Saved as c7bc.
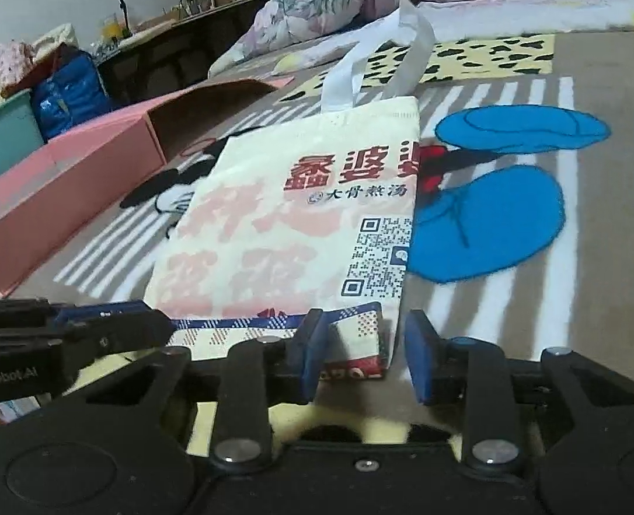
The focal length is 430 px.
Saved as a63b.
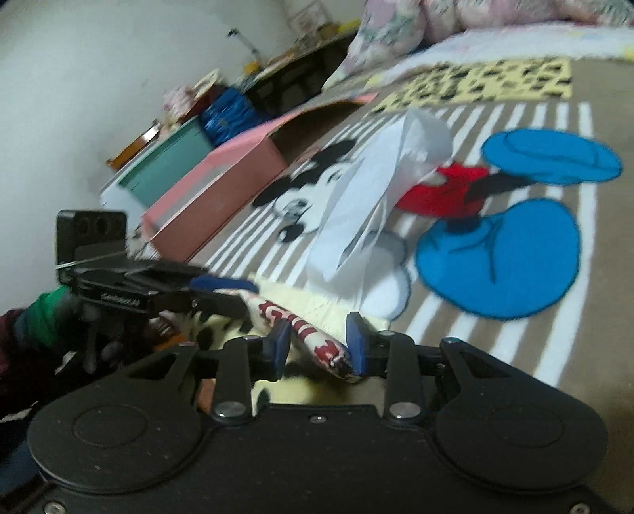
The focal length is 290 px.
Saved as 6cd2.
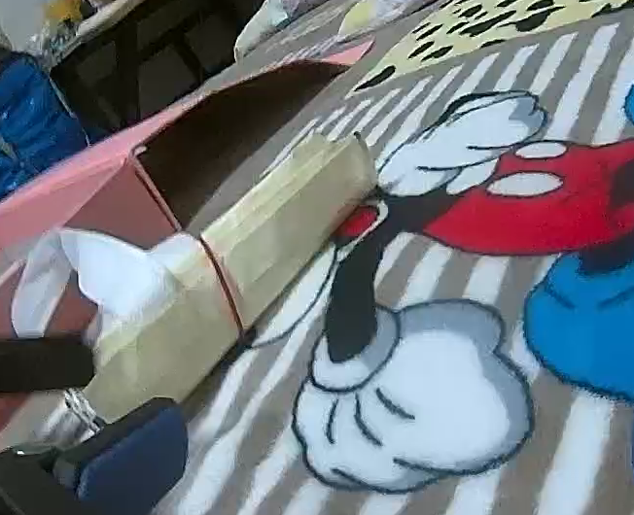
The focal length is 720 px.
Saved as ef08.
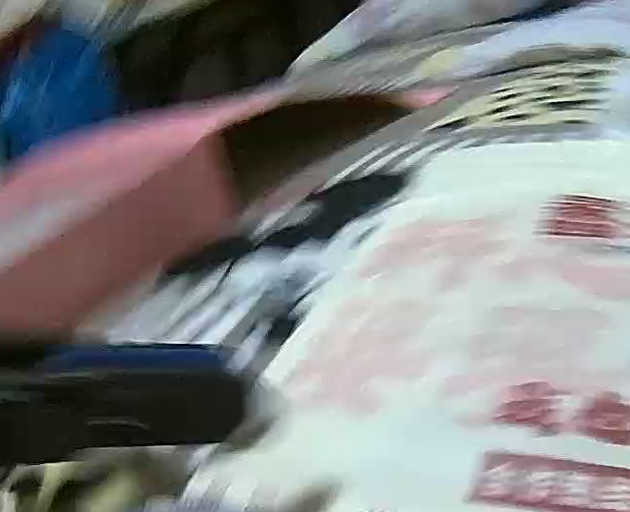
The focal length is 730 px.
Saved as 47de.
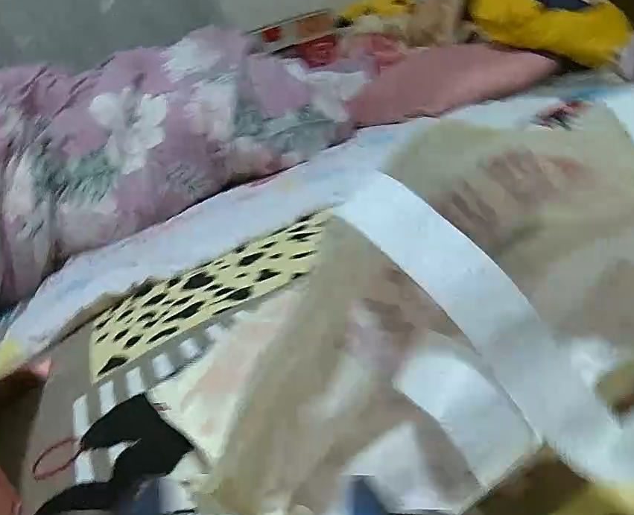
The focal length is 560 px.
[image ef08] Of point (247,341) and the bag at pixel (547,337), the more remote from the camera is point (247,341).
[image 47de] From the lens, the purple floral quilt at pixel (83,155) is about 103 centimeters away.
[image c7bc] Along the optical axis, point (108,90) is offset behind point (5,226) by 110 centimeters.
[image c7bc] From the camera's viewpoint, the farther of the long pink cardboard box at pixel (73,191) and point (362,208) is the long pink cardboard box at pixel (73,191).
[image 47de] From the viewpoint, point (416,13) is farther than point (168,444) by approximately 133 centimeters.
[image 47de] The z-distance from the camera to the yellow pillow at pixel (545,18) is 102 centimeters.
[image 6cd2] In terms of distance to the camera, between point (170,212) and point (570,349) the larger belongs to point (170,212).
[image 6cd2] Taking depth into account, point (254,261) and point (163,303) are 4 centimeters apart.
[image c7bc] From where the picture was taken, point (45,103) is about 121 centimeters away.
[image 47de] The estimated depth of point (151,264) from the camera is 72 centimeters.
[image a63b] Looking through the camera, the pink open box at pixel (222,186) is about 38 centimeters away.
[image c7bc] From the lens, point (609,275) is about 13 centimeters away.
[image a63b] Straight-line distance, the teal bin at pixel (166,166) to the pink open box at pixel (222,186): 114 centimeters.
